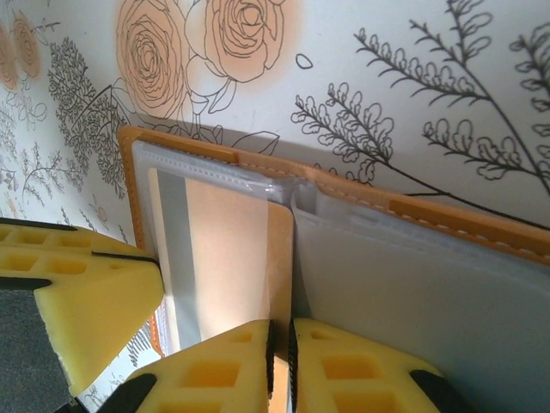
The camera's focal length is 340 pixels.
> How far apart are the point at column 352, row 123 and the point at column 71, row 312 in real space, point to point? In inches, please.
Somewhere around 3 in.
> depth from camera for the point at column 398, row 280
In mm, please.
Its depth is about 67 mm.
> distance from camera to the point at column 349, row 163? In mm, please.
Approximately 74 mm.
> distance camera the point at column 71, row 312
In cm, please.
It's 9 cm away.
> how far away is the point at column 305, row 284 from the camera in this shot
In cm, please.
Depth: 8 cm.
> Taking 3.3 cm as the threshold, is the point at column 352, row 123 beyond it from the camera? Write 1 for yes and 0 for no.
1
